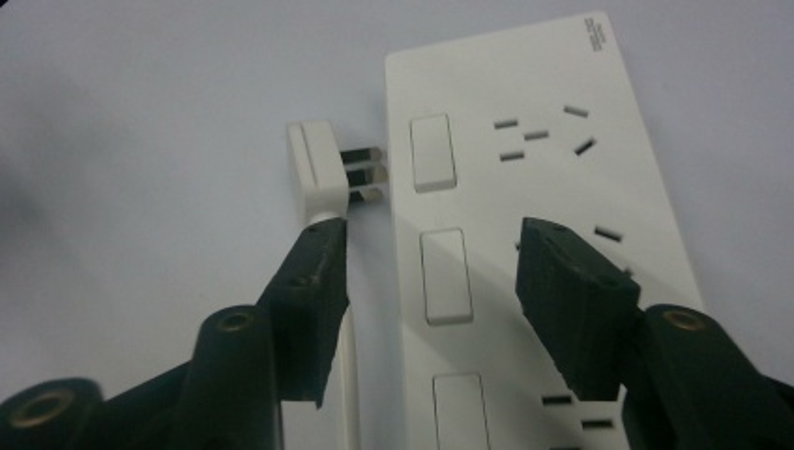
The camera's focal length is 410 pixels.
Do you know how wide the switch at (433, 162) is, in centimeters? Around 1.3 cm across.
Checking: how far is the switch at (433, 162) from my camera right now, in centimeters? About 14.2 cm from the camera.
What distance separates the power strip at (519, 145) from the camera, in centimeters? Approximately 13.8 cm.
